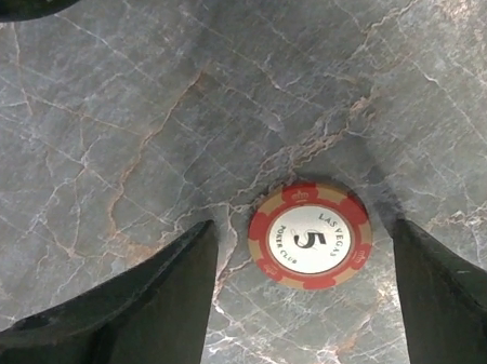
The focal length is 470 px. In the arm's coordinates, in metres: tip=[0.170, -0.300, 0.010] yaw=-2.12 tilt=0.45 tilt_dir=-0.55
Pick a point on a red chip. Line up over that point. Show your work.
Red chip: at (308, 238)
Where the gripper would land: (305, 232)
Offset right in the picture ~ 0.001 m
Offset up in the picture ~ 0.000 m
Picture right, in the arm's axes = (cos(yaw), sin(yaw)) = (cos(-2.12), sin(-2.12)) = (-0.522, -0.853)
Picture up, in the arm's axes = (-sin(yaw), cos(yaw)) = (0.853, -0.522)
Move = offset right * picture right + offset up * picture up = 0.001 * (-0.522, -0.853) + 0.000 * (0.853, -0.522) = (-0.001, -0.001) m
Goal = tip + move = (0.170, -0.300) + (-0.001, -0.001) = (0.169, -0.301) m
Length of the move = sqrt((-0.001)**2 + (-0.001)**2) = 0.001 m
Lined up to begin with (within 0.02 m)? 0.001 < 0.02, so yes
